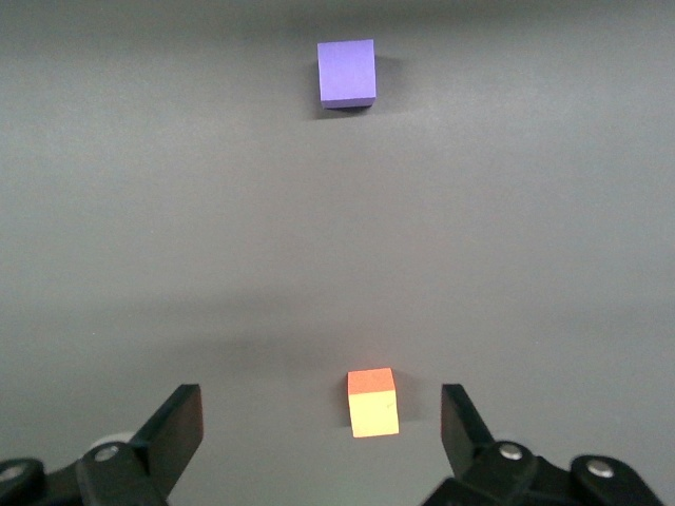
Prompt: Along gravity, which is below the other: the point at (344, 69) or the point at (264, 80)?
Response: point at (264, 80)

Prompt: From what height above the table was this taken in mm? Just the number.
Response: 524

